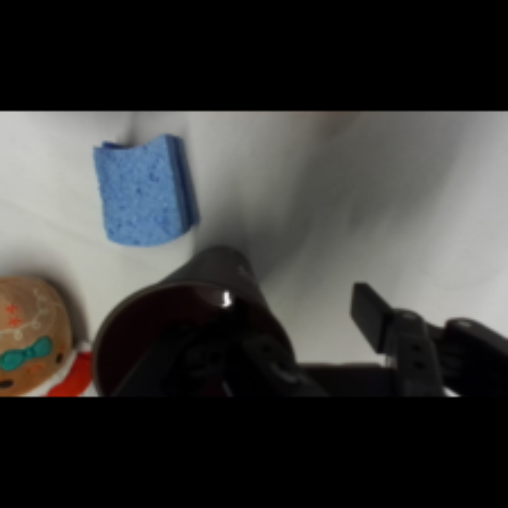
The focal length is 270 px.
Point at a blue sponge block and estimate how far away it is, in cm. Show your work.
Position in the image: (144, 189)
Opposite edges: (139, 145), (155, 245)
Size in the image = sqrt((155 - 139)^2 + (245 - 145)^2) = 101 px
True size: about 6.9 cm
Distance from the camera = focal length * true size / size in the image = 270 * 6.9 / 101 = 18.4 cm
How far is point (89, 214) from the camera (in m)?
0.240
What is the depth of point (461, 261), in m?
0.235
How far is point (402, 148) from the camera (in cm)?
21.0
